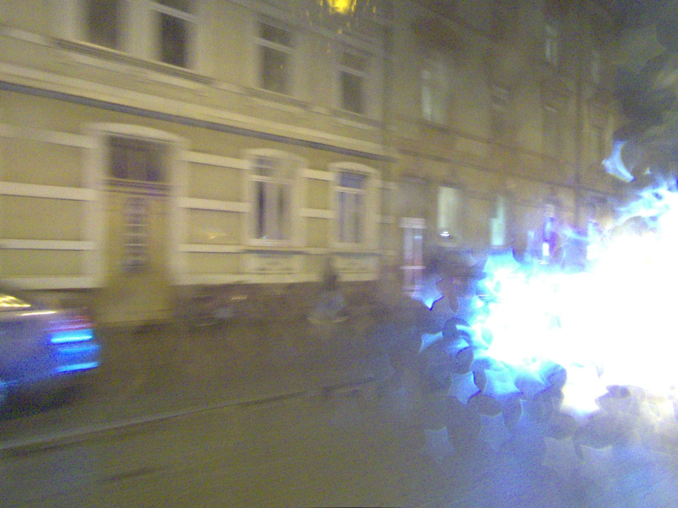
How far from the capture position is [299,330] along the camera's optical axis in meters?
8.61

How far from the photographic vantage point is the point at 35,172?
7761mm

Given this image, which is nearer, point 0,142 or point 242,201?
point 0,142

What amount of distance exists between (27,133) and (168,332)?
425 cm

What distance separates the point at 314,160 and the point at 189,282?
430 centimetres

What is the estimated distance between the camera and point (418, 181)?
43.8ft

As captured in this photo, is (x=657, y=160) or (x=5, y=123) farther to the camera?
(x=657, y=160)

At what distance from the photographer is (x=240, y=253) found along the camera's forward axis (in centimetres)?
982

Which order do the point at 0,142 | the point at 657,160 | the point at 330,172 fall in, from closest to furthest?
the point at 0,142 → the point at 330,172 → the point at 657,160

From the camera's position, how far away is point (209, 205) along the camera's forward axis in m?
9.45

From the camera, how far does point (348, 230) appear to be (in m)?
11.8

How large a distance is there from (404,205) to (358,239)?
2900 millimetres

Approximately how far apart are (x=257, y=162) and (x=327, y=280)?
328 cm

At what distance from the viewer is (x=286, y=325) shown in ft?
33.3

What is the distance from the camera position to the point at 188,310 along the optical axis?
9.04 metres

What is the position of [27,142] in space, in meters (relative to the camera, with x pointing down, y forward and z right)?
(-1.91, 7.71, -5.55)

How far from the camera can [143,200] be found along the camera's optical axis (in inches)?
353

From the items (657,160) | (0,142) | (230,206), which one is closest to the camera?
(0,142)

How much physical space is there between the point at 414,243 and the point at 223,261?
20.4ft

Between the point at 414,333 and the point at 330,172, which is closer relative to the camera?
the point at 414,333

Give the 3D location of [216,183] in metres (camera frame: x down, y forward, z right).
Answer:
(-1.53, 9.53, -2.75)

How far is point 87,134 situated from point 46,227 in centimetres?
182

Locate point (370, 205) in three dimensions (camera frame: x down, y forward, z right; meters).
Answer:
(-1.34, 11.89, 0.90)
